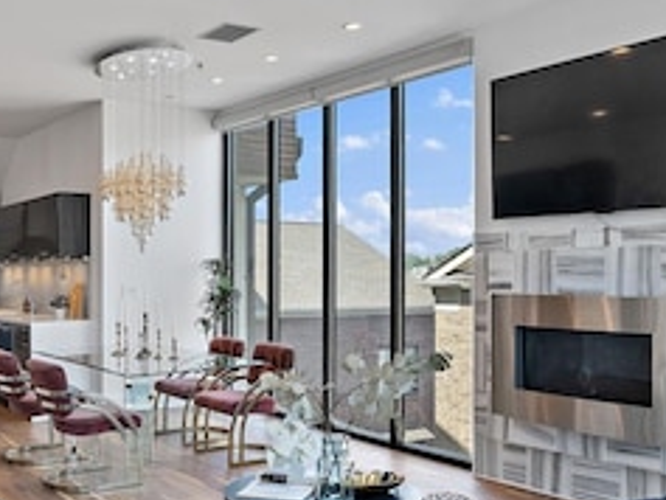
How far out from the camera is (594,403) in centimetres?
499

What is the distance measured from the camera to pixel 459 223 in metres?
6.33

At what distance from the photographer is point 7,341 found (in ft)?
27.0

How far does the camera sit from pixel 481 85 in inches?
233

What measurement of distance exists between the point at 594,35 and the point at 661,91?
24.5 inches

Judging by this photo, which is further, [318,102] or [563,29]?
[318,102]

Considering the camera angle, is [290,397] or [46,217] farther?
[46,217]

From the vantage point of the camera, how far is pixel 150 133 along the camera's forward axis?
26.8 feet

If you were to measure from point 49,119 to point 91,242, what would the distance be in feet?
5.53

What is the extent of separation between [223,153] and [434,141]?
2.85m

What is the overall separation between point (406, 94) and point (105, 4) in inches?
104

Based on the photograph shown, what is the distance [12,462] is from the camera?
19.3ft

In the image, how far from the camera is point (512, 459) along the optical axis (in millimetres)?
5632

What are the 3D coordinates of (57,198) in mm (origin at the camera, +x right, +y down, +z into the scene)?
(-2863, -536, 8271)

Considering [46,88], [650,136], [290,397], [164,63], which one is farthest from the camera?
[46,88]

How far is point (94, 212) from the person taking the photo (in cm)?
801

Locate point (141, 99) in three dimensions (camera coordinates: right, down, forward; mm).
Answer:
(-1881, -1453, 7924)

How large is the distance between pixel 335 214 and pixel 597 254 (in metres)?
2.94

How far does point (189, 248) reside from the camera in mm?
8409

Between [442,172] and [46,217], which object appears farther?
[46,217]

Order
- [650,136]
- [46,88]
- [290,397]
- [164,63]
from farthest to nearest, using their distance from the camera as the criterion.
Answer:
[46,88], [164,63], [650,136], [290,397]

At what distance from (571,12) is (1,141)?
23.8ft

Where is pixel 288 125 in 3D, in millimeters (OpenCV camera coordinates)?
(-477, -1197, 8088)
